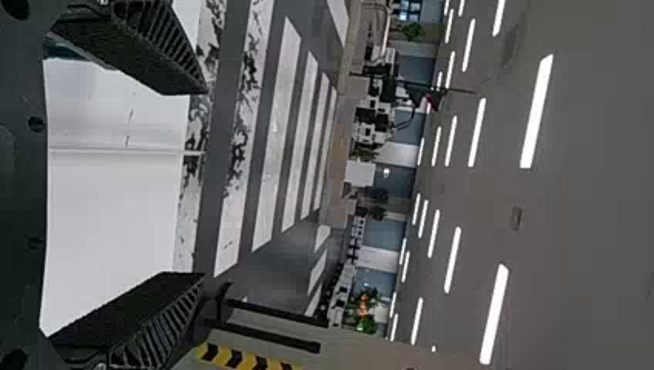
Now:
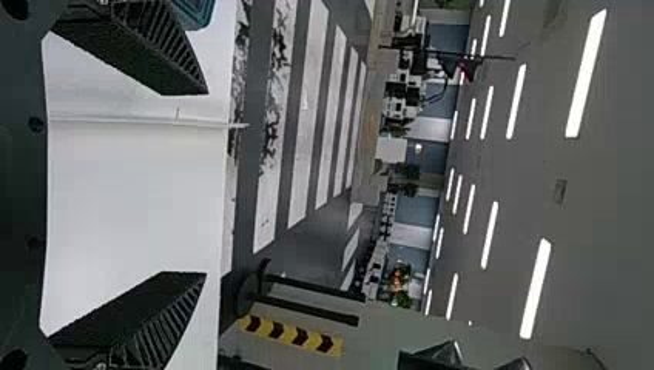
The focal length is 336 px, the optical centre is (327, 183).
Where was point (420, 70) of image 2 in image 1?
[389, 97]
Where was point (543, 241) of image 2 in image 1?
[501, 266]
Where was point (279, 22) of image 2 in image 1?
[251, 46]
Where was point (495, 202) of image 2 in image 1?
[458, 228]
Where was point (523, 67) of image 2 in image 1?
[483, 100]
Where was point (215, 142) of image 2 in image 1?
[169, 165]
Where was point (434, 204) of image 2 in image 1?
[401, 227]
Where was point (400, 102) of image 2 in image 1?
[369, 127]
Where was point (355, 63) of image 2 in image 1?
[326, 89]
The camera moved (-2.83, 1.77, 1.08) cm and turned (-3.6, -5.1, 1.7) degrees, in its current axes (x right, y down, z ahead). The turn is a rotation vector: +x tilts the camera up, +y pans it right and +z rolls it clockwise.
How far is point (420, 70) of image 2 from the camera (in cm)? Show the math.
Match in image 1: (389, 97)
Lens distortion: small
Corrected for the turn = (389, 97) rotated by (3.6, 5.1, -1.7) degrees = (419, 70)
Disparity in x = 419 - 420 = -1 px, too small to triangulate
Depth by eye ≈ 941.0 cm
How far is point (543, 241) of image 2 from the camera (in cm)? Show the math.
Match in image 1: (501, 266)
Lens distortion: small
Corrected for the turn = (501, 266) rotated by (3.6, 5.1, -1.7) degrees = (540, 242)
Disparity in x = 540 - 543 = -3 px, too small to triangulate
Depth by eye ≈ 378.4 cm
